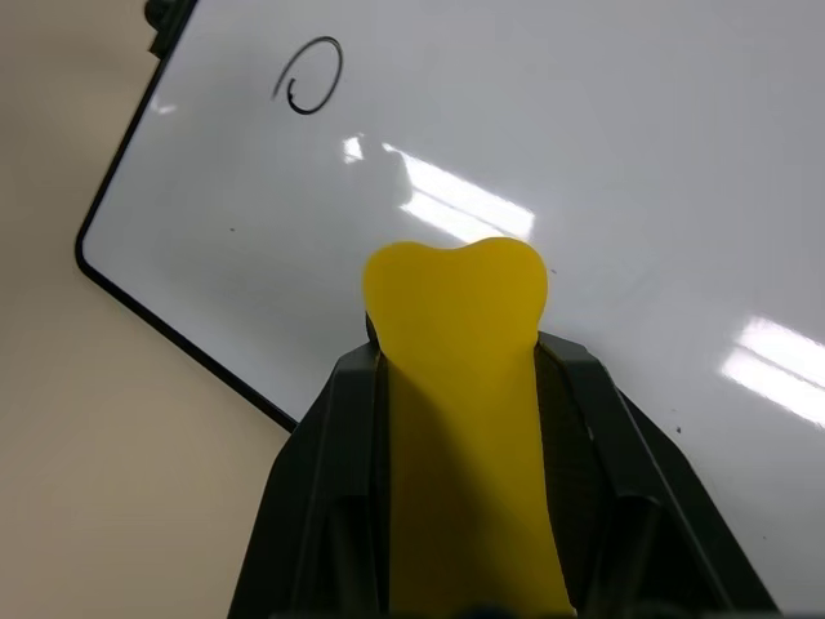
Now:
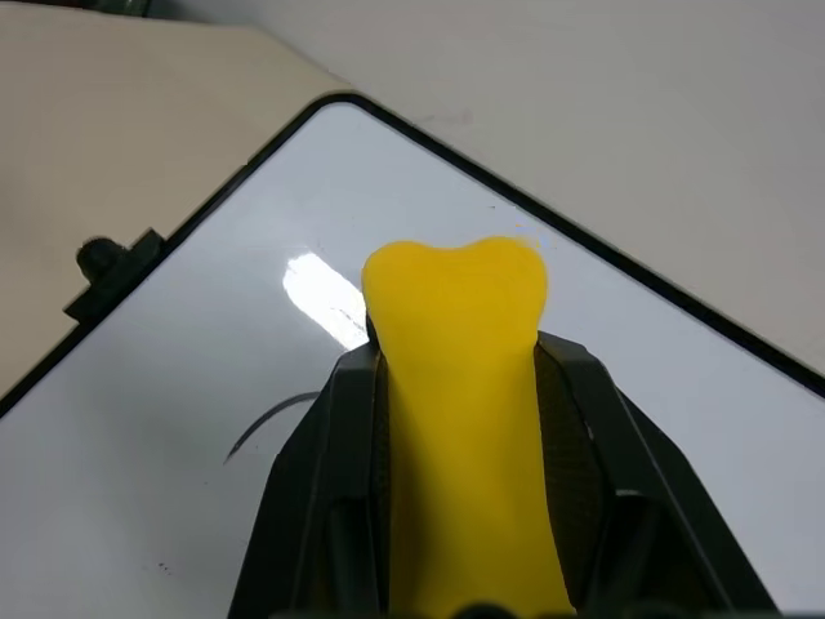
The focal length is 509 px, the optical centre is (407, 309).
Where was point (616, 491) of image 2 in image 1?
on the gripper
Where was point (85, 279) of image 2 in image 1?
[152, 28]
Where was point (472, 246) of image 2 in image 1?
moved
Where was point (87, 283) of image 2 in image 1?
[154, 31]
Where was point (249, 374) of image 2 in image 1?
[271, 47]
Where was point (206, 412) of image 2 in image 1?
[250, 79]
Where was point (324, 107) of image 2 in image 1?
out of view
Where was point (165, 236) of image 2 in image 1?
out of view
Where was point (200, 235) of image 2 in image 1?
out of view
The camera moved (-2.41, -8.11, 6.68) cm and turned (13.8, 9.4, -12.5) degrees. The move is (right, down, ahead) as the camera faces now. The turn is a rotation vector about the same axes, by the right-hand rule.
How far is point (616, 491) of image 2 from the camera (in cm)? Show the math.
Match in image 1: it moves with the camera, so can't triangulate
Depth by eye ≈ 6.1 cm
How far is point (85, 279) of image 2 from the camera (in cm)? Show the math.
Match in image 1: (152, 28)
Lens distortion: small
Without the rotation = (152, 28) rotated by (-13.8, -9.4, 12.5) degrees = (129, 101)
Shift in y = 101 - 279 = -178 px
Pixels from centre = 101 - 309 = -208 px
Depth = (focal length · move down - pixels from centre · move ahead) / shift = (509 · (-8.11) - (-208) · 6.68) / (-178) = (-4127.99 - (-1389.44)) / (-178) = -2738.55 / (-178) = 15.4 cm
